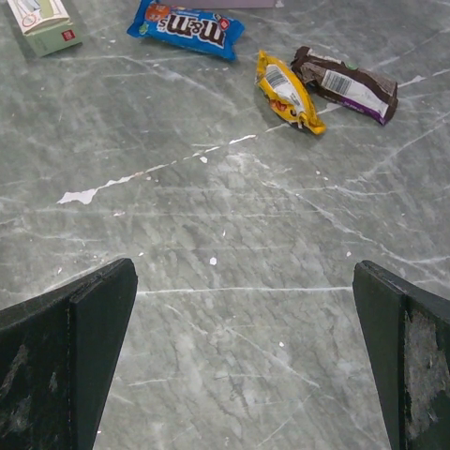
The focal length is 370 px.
- Along the approach vector, what's the offset from the TCP to the bright blue crinkled packet at (204, 32)? Answer in a sentence.
- In the pointing direction, the distance still to close between the jaws and the bright blue crinkled packet at (204, 32) is 0.359 meters.
- lateral offset of the bright blue crinkled packet at (204, 32) from the gripper fingers? Answer in a sentence.
- The side-to-side move that centers the gripper on the bright blue crinkled packet at (204, 32) is 0.060 meters left.
